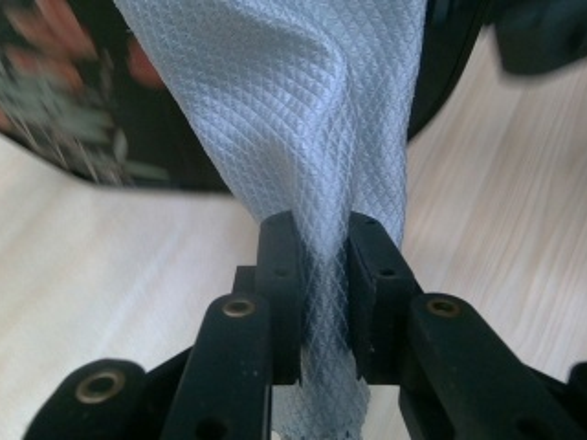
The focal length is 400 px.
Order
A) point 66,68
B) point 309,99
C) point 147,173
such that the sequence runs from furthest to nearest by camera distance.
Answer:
1. point 147,173
2. point 66,68
3. point 309,99

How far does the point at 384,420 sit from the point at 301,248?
125 millimetres

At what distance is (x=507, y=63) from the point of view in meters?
0.124

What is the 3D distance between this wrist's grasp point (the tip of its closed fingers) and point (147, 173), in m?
0.091

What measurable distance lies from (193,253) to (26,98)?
3.56 inches

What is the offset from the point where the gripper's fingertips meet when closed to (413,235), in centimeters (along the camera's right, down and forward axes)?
(5.3, 0.0, 8.4)

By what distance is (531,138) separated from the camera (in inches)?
8.74

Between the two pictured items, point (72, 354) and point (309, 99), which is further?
point (72, 354)

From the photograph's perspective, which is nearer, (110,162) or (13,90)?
(13,90)

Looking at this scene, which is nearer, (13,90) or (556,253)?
(13,90)

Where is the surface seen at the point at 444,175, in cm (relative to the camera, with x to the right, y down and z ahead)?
(7.8, -2.3, 21.0)

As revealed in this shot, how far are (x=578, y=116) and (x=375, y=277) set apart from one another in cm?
22.9

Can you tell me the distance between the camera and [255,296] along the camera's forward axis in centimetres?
6.5

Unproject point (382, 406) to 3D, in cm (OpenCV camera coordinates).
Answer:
(3.8, 8.1, 17.3)

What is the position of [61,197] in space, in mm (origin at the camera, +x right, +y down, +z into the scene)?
(-111, -11, 186)

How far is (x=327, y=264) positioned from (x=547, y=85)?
8.85 inches

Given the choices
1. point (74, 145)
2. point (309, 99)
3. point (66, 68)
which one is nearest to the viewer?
point (309, 99)

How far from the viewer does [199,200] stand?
192 mm

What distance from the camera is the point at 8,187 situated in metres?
0.184

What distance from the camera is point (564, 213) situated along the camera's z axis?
0.209m

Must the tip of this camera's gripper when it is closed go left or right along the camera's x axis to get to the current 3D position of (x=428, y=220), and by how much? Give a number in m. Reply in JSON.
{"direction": "right", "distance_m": 0.062}

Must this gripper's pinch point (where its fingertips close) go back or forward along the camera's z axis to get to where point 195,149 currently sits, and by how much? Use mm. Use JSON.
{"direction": "forward", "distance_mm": 39}

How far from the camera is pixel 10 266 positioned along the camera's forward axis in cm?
17.4

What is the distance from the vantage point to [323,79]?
0.271ft

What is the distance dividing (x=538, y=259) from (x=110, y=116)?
0.664 ft

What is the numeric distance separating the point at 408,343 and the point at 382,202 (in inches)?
1.68

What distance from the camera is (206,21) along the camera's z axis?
8.3cm
